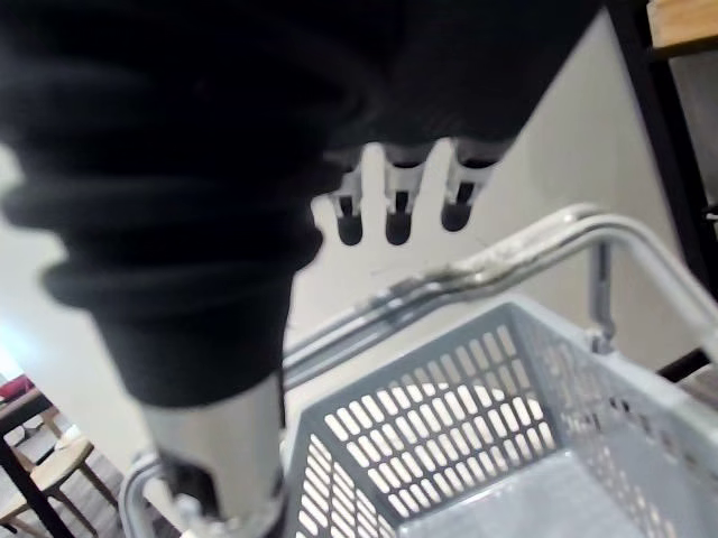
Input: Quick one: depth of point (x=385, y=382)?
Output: About 36.2 cm
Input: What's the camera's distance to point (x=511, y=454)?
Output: About 38.0 cm
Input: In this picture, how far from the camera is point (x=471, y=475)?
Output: About 38.2 cm
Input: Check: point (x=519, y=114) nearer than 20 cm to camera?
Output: Yep
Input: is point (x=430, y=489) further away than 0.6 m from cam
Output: Nope
